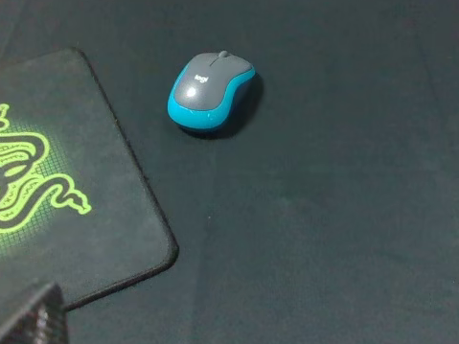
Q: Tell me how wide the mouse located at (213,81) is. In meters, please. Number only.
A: 0.055
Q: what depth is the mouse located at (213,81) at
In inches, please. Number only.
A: 19.3
